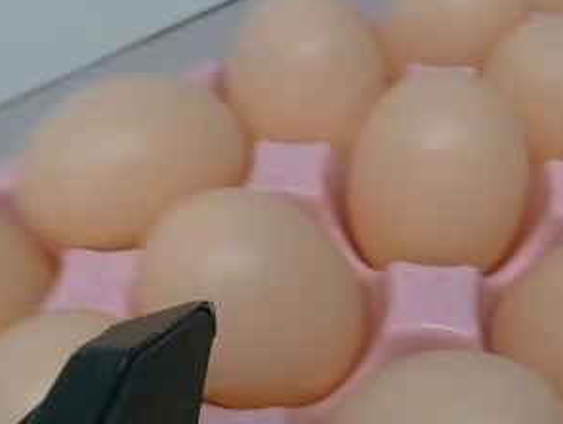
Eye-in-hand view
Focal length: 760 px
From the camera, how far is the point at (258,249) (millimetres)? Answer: around 134 millimetres
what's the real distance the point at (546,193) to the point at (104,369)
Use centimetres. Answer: around 11.1 centimetres
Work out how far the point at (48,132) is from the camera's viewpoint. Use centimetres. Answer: around 15.7 centimetres
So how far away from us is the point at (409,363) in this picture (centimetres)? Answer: around 12.2 centimetres
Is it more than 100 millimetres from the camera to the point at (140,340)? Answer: no
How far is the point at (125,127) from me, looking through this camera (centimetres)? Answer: around 15.9 centimetres
